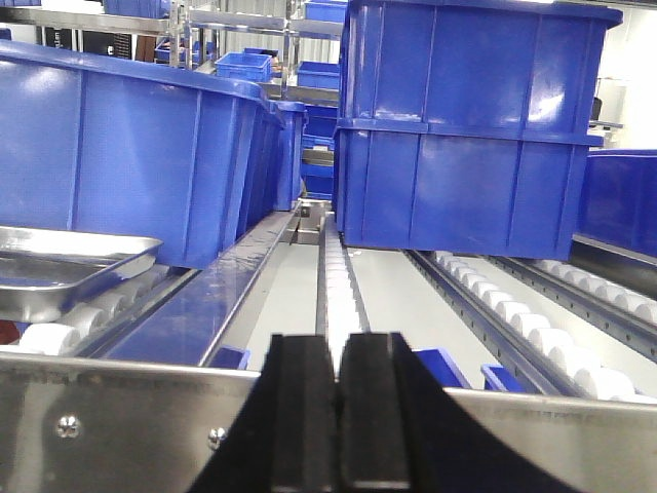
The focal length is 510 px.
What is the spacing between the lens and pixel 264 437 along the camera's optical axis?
7.9cm

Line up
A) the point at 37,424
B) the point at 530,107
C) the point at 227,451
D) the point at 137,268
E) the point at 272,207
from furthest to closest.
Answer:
the point at 272,207
the point at 530,107
the point at 137,268
the point at 37,424
the point at 227,451

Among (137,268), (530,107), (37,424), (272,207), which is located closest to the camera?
(37,424)

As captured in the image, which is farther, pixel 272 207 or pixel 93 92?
pixel 272 207

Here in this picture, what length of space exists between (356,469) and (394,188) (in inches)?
25.26

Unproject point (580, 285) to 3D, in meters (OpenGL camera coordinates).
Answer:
(0.297, -0.065, -0.607)

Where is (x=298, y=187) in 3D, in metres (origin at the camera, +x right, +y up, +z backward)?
(-0.062, 0.086, -1.003)

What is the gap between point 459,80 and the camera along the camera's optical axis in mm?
654

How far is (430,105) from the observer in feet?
2.161

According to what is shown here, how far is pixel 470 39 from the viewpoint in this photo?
2.121 ft

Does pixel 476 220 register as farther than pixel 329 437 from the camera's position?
Yes

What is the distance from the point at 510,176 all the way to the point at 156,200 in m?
0.455

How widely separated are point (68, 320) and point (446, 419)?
0.294 metres

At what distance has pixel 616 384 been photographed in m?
0.313

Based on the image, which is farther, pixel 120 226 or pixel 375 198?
pixel 375 198

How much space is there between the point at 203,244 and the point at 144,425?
295mm

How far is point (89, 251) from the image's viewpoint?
415mm

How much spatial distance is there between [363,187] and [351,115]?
0.100 metres

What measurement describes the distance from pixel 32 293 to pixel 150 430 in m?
0.162

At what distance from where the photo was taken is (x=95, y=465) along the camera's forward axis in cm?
17.2

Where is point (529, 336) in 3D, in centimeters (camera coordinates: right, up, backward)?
(16.1, -8.5, -41.3)

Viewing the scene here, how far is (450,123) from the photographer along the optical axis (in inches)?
26.19

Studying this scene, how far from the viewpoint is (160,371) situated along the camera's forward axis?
179 millimetres
